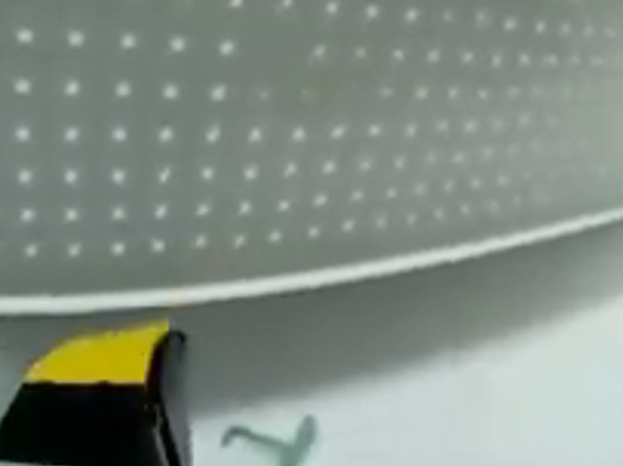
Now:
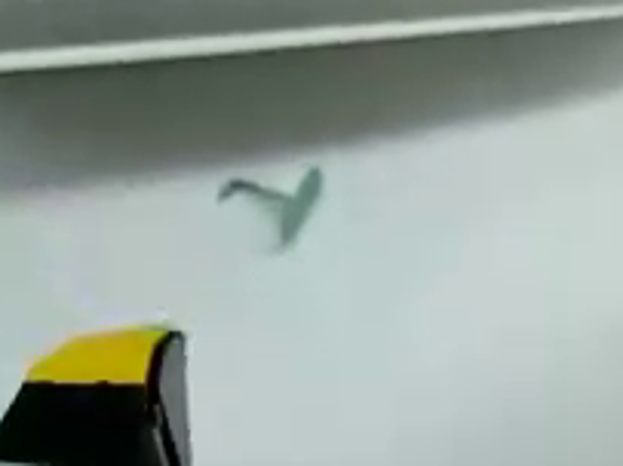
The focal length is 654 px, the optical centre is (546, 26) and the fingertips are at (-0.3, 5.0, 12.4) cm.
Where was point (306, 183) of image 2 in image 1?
[302, 430]
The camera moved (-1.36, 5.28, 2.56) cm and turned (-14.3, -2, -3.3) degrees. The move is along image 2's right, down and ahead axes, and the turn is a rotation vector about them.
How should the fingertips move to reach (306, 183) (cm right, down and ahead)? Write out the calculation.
Match in image 1: (302, 430)
Lens distortion: too large to triangulate
Depth ≈ 30.1 cm
Right of the camera ≈ -11.9 cm
Down from the camera ≈ 7.8 cm
Offset = (right, down, depth) - fingertips = (-11.9, 7.8, 30.1) - (-0.3, 5.0, 12.4) = (-11.6, 2.8, 17.7) cm
Is that point where the fingertips would close? no
